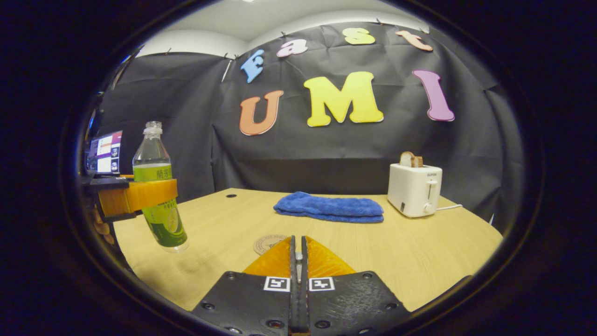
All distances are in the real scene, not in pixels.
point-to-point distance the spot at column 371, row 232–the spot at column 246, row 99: 1054 mm
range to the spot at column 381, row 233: 299 mm
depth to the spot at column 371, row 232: 313 mm
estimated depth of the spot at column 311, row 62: 655 mm
